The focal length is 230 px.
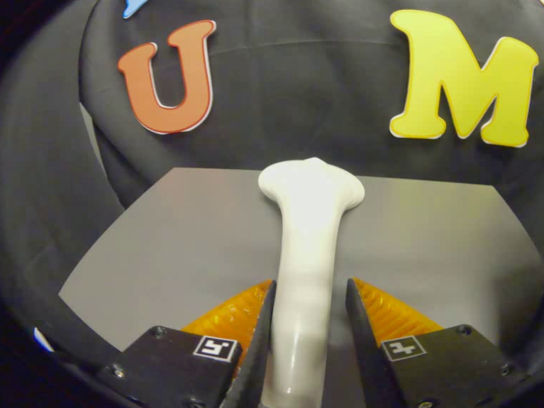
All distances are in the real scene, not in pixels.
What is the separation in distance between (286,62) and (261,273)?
0.36 metres

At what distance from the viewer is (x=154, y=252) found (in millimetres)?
180

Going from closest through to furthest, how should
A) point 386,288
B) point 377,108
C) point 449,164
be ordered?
1. point 386,288
2. point 377,108
3. point 449,164

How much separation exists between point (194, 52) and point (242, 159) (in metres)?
0.27

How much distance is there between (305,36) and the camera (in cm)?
26.8

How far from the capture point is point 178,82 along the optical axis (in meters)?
0.36

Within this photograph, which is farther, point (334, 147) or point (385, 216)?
point (334, 147)

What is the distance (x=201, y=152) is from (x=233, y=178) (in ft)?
0.77

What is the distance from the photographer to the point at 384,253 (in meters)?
0.15

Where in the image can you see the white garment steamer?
[307, 267]

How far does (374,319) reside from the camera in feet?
0.29

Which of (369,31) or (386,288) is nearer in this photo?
(386,288)

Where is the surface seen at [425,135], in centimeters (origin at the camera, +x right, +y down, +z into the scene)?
(28.5, -14.9, 34.0)

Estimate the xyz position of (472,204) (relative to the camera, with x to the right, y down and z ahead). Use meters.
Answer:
(0.213, 0.005, 0.175)

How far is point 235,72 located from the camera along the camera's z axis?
1.089 feet

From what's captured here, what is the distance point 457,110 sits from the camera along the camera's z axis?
28.3cm

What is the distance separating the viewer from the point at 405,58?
25.6 centimetres

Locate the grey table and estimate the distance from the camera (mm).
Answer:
[167, 239], 193 mm

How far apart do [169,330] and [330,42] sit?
0.42 m
